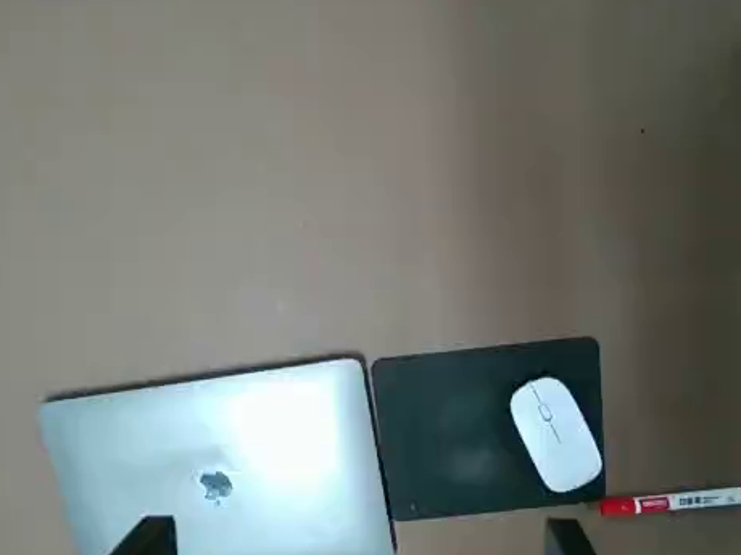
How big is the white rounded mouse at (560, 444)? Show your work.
Real span ≈ 11.1 cm
Endpoints: (529, 381), (581, 485)
Span in pixels = √((581 - 529)² + (485 - 381)²) = 116 px
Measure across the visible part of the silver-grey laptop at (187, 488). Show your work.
Real span ≈ 30.2 cm
Endpoints: (66, 506), (376, 461)
Span in pixels = √((376 - 66)² + (506 - 461)²) = 313 px
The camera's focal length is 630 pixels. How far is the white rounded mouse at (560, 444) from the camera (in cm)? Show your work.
Distance = focal length × real span / span in pixels = 630 × 11.1 / 116 = 60.3 cm
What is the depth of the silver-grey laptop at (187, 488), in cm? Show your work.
Distance = focal length × real span / span in pixels = 630 × 30.2 / 313 = 60.8 cm
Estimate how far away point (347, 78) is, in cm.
52.3
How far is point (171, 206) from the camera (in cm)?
54.4
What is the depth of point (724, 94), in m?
0.525
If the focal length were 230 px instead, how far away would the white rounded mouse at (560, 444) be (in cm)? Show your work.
Distance = focal length × real span / span in pixels = 230 × 11.1 / 116 = 22.0 cm
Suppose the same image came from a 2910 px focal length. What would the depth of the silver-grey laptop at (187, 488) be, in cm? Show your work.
Distance = focal length × real span / span in pixels = 2910 × 30.2 / 313 = 280.8 cm
